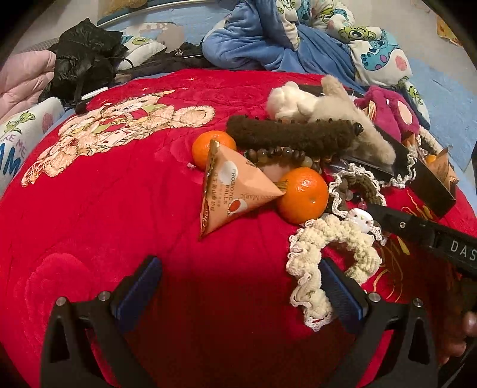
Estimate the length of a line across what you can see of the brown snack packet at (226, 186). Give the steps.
True span ≈ 4.0 cm
Edges: (209, 152), (242, 215)
Span in the image = √((242 − 209)² + (215 − 152)²) = 71 px
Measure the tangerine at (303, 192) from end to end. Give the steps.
True span ≈ 3.8 cm
Edges: (298, 224), (307, 167)
Span in the image = √((307 − 298)² + (224 − 167)²) = 58 px
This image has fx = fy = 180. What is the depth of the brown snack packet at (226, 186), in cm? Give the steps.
Distance = focal length × true span / span in the image = 180 × 4.0 / 71 = 10.1 cm
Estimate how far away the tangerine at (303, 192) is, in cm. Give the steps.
Distance = focal length × true span / span in the image = 180 × 3.8 / 58 = 11.8 cm
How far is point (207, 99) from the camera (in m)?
0.29
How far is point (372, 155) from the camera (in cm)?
13.9
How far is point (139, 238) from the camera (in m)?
0.10
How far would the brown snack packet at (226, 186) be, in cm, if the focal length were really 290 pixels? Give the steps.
Distance = focal length × true span / span in the image = 290 × 4.0 / 71 = 16.3 cm
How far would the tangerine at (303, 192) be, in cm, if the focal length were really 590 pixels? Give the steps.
Distance = focal length × true span / span in the image = 590 × 3.8 / 58 = 38.7 cm
